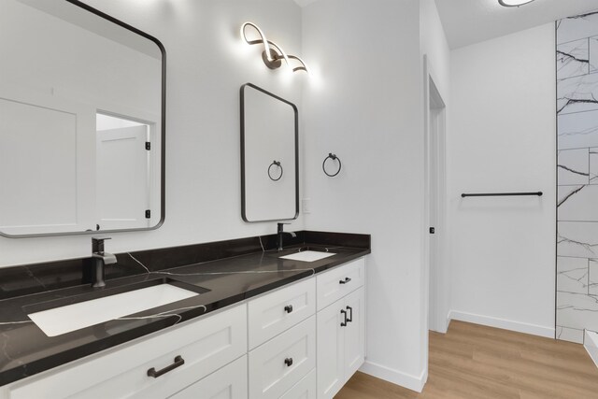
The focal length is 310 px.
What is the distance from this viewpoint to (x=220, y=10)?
1767 millimetres

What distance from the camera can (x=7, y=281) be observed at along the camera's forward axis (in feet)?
3.33

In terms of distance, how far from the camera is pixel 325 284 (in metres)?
1.61

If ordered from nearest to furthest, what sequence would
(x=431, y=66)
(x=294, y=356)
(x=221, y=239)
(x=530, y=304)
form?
(x=294, y=356), (x=221, y=239), (x=431, y=66), (x=530, y=304)

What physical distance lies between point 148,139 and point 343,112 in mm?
1330

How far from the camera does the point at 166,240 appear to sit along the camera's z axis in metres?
1.48

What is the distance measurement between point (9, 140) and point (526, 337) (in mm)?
3598

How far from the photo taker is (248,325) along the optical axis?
113 centimetres

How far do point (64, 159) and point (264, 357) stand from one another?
106cm

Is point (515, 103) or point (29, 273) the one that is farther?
point (515, 103)

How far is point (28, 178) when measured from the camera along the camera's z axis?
3.50 ft

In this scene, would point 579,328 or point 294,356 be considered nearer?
point 294,356

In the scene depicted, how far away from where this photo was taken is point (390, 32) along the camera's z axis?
2.02 metres

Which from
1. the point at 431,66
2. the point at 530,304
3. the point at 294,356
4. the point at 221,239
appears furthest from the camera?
the point at 530,304

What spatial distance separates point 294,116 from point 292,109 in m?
0.05

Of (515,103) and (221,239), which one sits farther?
(515,103)

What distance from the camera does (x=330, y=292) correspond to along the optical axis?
65.2 inches

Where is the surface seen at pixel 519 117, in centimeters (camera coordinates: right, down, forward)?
(197, -74, 279)

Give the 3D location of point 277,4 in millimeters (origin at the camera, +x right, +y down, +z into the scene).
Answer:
(-148, -1377, 2191)

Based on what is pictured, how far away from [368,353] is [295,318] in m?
0.99

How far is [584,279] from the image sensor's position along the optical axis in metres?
2.50

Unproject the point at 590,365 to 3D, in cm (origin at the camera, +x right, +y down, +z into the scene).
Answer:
(207, 118, 220)

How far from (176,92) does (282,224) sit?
3.38 feet
